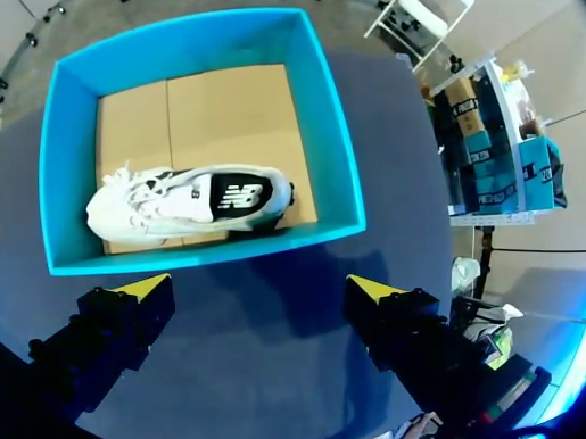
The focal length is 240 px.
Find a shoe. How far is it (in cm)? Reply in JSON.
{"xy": [150, 207], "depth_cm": 26.0}
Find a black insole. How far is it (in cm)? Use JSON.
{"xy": [239, 193], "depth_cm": 31.6}
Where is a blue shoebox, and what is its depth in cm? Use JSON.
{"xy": [196, 43], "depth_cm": 29.5}
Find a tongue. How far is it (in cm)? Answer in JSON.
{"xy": [187, 201], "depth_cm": 25.1}
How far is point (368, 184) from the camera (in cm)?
38.7
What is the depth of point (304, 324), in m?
0.35
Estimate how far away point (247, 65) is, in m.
0.38
